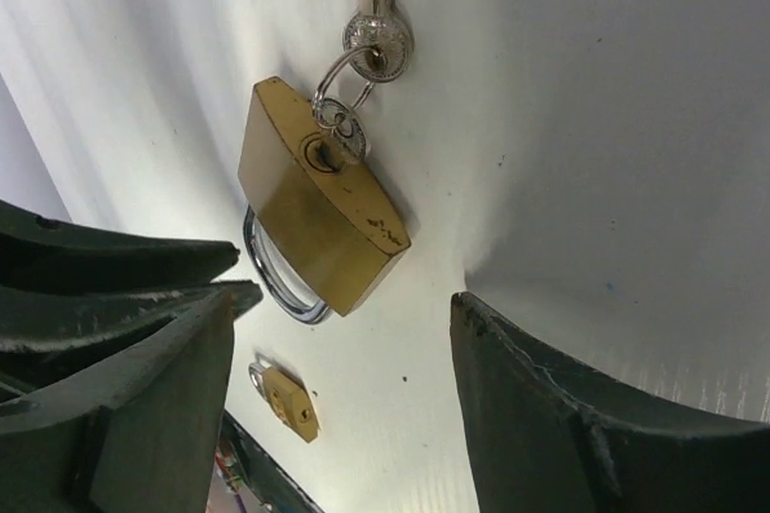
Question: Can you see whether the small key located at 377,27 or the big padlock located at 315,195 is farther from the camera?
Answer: The big padlock

